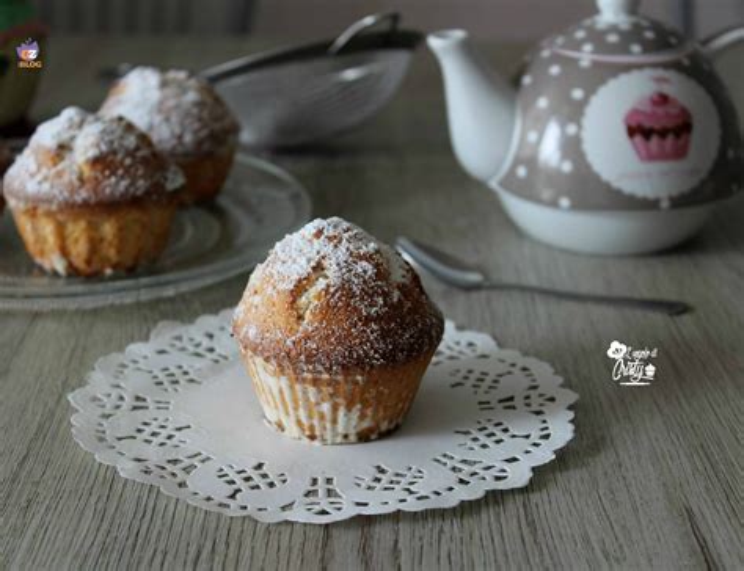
I'd like the distance from the camera to the paper muffin liner at column 336, row 400. [m]
0.601

which is deeper the white paper doily or the white circular medallion
white circular medallion

Checking: how far is the metal spoon from my camera right now (m)?
0.743

Depth estimate for the spot at column 506, row 341, please. [m]
0.691

